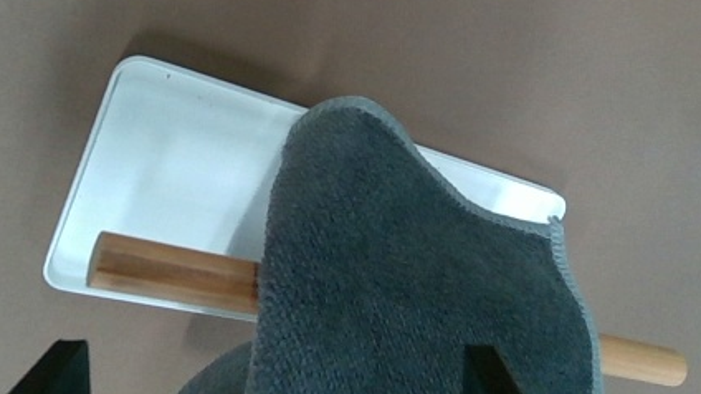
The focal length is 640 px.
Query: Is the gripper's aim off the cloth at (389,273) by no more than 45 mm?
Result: yes
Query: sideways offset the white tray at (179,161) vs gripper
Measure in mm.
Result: left 49 mm
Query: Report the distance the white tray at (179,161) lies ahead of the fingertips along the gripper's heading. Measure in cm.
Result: 11.0 cm
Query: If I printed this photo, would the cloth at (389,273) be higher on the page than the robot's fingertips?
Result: yes
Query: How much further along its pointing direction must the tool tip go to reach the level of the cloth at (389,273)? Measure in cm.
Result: 3.3 cm
